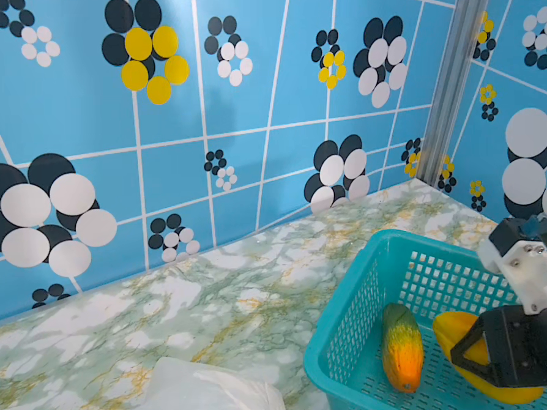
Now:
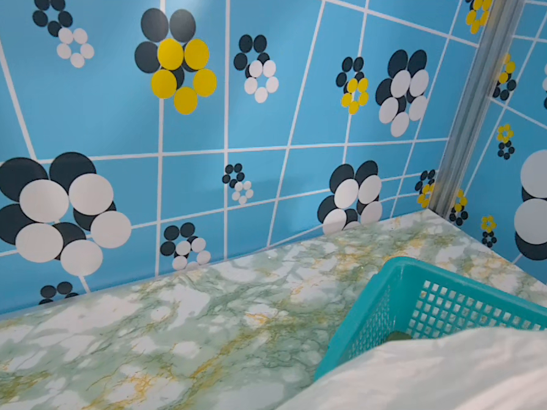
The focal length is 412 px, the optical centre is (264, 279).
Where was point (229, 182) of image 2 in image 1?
[212, 169]
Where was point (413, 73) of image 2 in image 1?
[390, 41]
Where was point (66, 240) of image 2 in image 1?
[52, 243]
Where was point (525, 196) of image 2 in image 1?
[511, 157]
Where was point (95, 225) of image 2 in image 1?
[80, 225]
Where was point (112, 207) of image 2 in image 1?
[95, 205]
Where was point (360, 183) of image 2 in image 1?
[344, 159]
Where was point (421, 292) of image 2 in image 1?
[409, 263]
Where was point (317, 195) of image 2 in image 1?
[302, 174]
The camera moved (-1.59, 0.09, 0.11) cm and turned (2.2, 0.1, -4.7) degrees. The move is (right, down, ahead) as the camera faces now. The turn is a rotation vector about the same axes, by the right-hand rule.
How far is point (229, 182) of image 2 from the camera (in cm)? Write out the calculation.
In image 1: (212, 169)
Lens distortion: small, but non-square pixels can throw off triangulation
Depth by eye ≈ 63.7 cm
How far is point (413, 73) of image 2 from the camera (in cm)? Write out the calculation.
In image 1: (390, 41)
Lens distortion: small, but non-square pixels can throw off triangulation
Depth by eye ≈ 69.3 cm
